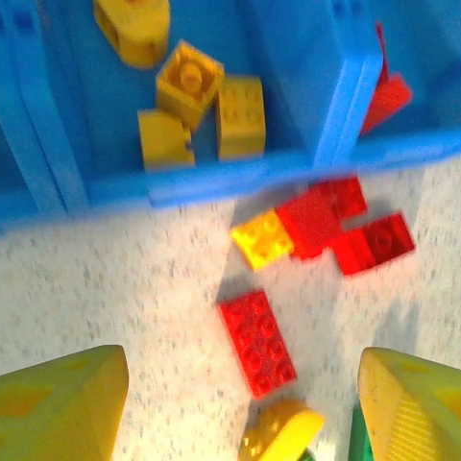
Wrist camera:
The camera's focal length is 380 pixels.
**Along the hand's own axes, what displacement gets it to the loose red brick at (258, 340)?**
1.0 centimetres to the right / 9.9 centimetres down / 11.4 centimetres forward

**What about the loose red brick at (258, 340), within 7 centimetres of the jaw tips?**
No

